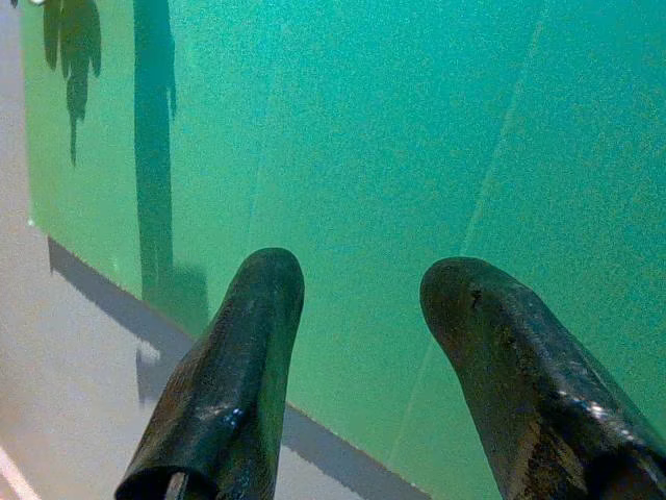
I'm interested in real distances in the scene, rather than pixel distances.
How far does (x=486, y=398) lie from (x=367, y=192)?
0.403ft

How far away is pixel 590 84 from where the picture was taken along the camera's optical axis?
0.438ft

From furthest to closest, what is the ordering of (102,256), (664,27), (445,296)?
(102,256) > (664,27) > (445,296)

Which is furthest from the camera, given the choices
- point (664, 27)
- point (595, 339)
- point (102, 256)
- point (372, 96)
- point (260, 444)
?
point (102, 256)

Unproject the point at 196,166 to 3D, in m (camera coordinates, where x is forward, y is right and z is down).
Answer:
(0.250, -0.083, -0.047)

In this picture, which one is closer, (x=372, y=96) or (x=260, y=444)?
(x=260, y=444)

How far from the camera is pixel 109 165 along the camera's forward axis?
0.31 m

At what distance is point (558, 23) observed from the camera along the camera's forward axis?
0.14 meters

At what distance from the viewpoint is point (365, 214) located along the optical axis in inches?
7.43

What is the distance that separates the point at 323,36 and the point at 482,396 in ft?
0.54

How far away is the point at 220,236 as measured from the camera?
0.25m

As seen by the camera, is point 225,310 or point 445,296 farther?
point 445,296

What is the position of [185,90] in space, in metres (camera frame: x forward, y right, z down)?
(0.243, -0.087, -0.090)

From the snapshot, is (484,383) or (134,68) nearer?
(484,383)

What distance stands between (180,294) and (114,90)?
148 millimetres

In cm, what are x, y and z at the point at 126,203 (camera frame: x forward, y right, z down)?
(30.3, -15.2, -3.0)

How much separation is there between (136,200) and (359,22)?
0.20 meters

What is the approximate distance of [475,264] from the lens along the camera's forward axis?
9.0 cm

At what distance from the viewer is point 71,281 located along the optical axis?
412 mm

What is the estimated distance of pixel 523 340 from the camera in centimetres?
6.4

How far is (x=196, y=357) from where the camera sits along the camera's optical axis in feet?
0.20

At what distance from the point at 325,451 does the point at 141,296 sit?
0.18m

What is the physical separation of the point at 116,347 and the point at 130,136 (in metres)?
0.21
